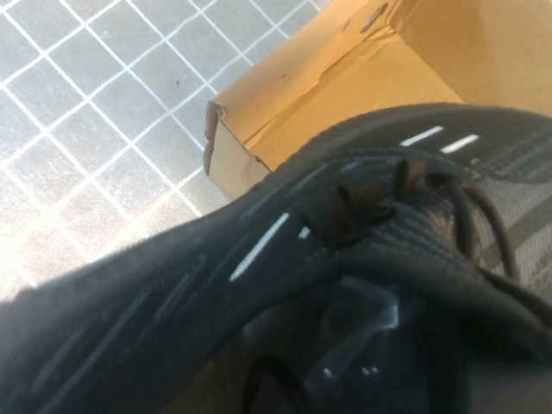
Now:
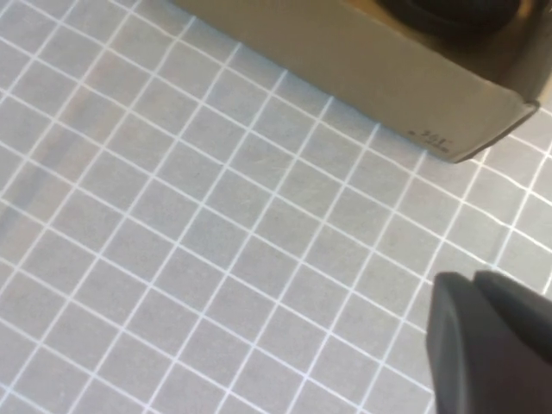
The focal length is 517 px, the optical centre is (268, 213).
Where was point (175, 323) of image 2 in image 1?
out of view
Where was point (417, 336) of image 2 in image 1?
out of view
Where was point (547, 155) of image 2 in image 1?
out of view
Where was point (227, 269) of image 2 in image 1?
out of view
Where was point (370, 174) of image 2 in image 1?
out of view
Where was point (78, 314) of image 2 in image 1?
out of view
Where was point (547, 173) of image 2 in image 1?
out of view
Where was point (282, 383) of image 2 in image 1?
out of view
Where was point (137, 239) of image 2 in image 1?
out of view
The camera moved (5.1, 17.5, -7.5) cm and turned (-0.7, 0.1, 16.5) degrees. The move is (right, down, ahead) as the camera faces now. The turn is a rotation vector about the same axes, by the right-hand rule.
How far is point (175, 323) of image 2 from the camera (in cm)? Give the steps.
In image 1: out of view, so can't triangulate
Estimated depth ≈ 41.1 cm
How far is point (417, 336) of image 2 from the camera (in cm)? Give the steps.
In image 1: out of view, so can't triangulate
Estimated depth ≈ 42.3 cm
